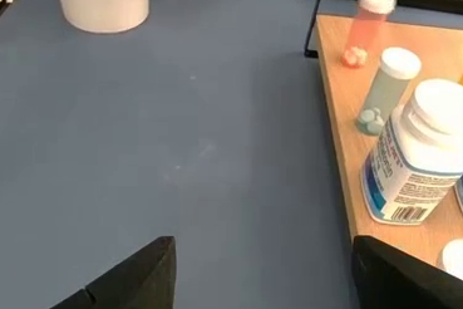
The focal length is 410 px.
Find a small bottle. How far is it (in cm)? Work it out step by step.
Location: (398, 69)
Endpoints: (365, 133), (407, 49)
Size in the image = √((407 − 365)² + (133 − 49)²) = 94 px
Physical size ≈ 6.5 cm
Distance = focal length × physical size / size in the image = 410 × 6.5 / 94 = 28.4 cm
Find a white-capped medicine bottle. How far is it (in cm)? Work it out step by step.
Location: (418, 160)
Endpoints: (384, 223), (458, 84)
Size in the image = √((458 − 384)² + (223 − 84)²) = 157 px
Physical size ≈ 9.1 cm
Distance = focal length × physical size / size in the image = 410 × 9.1 / 157 = 23.8 cm
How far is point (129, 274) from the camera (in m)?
0.080
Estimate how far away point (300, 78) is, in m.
0.417
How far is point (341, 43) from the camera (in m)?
0.384
